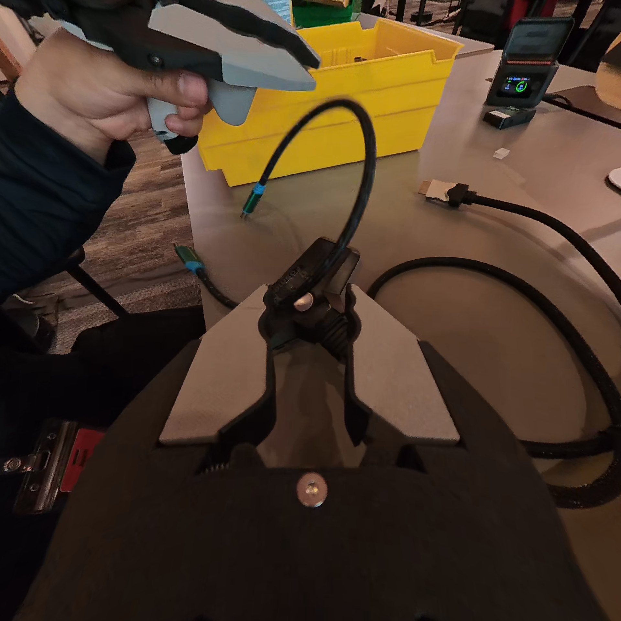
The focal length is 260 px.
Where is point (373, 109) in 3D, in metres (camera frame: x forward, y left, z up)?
(0.297, -0.072, 0.229)

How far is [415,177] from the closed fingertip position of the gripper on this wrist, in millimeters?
257

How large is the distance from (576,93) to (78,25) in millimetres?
673

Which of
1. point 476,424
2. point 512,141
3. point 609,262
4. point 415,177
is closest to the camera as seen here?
point 476,424

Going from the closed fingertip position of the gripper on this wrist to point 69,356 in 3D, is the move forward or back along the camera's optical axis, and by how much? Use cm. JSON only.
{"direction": "forward", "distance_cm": 17.3}

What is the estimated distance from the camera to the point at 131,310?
3.956 feet

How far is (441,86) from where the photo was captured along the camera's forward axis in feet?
0.97

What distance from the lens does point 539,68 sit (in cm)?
37.7

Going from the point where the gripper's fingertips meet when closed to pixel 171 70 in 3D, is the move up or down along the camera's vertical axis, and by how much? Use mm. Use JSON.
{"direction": "up", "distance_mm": 143}

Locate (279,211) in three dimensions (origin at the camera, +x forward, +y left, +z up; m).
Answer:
(0.297, 0.036, 0.113)

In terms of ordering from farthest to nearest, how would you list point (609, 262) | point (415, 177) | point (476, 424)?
point (415, 177)
point (609, 262)
point (476, 424)

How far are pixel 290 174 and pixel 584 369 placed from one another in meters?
0.34

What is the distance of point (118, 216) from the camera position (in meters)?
1.66

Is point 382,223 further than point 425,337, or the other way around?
point 382,223

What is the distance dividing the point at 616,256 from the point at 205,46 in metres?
0.35

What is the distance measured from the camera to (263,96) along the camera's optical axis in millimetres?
257

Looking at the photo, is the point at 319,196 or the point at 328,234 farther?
the point at 319,196

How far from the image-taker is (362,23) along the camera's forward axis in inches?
34.75

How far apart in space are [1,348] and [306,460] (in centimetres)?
31.2

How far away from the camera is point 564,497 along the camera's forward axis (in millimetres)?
110

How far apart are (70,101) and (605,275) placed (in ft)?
1.36

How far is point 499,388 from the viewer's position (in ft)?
0.55

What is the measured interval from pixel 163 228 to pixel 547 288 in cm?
178.3

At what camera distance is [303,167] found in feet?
1.09

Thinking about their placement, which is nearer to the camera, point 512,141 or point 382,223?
point 382,223

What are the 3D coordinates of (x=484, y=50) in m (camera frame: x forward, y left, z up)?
(0.608, -0.407, 0.607)

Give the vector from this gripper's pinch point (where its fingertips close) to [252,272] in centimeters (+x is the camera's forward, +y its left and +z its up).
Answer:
(9.1, 5.4, 2.1)
